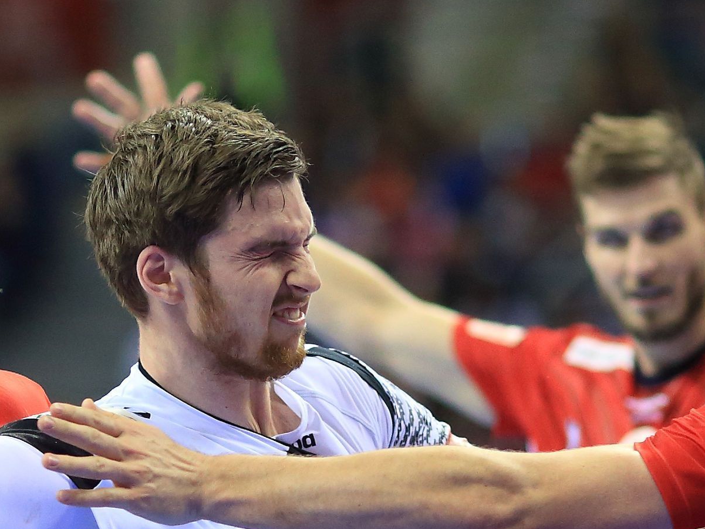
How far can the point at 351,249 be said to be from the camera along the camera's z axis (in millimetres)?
23629

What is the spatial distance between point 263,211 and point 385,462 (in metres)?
0.75

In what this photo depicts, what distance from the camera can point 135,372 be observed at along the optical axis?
6.58 m

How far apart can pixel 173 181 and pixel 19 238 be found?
2063cm

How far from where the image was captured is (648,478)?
5.81 m

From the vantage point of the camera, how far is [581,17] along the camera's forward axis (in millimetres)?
29308

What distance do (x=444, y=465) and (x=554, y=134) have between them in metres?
20.4

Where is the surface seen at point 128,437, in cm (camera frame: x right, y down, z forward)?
(-42, 33, 555)

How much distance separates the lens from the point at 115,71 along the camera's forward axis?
28792 mm

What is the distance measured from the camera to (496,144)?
1020 inches

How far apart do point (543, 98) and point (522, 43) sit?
1.59 metres

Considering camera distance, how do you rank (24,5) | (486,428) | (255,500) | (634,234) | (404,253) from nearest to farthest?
(255,500)
(634,234)
(486,428)
(404,253)
(24,5)

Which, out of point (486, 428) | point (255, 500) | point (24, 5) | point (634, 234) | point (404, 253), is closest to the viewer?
point (255, 500)

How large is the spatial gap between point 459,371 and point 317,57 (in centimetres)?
1988

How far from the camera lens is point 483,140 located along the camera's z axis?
27.2 metres

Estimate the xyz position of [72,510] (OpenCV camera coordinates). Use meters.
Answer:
(-0.54, 0.47, 5.70)

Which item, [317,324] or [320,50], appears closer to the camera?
[317,324]

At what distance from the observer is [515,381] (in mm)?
11062

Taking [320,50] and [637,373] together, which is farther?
[320,50]

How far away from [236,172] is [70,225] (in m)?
21.6

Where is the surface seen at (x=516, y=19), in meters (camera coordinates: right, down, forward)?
(1.68, -2.51, 30.17)

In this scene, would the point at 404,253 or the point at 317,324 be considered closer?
the point at 317,324

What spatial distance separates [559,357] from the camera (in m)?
11.0
